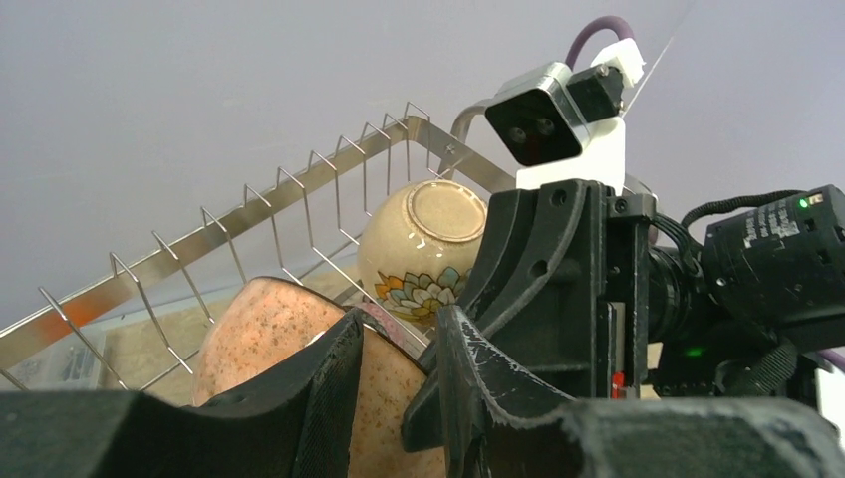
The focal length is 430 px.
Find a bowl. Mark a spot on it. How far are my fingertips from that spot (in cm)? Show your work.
Where the fingertips would meet: at (406, 315), depth ≈ 14.8 cm
Bowl: at (421, 238), depth ≈ 27.5 cm
Ahead = object depth - fingertip depth = 27.5 - 14.8 = 12.7 cm
Right of the fingertips ≈ 0.3 cm
Down from the fingertips ≈ -2.8 cm
Total distance = √(ahead² + right² + down²) = √(12.7² + 0.3² + (-2.8)²) = 13.0 cm
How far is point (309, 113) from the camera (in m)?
0.52
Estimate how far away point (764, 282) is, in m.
0.18
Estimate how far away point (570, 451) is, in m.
0.03
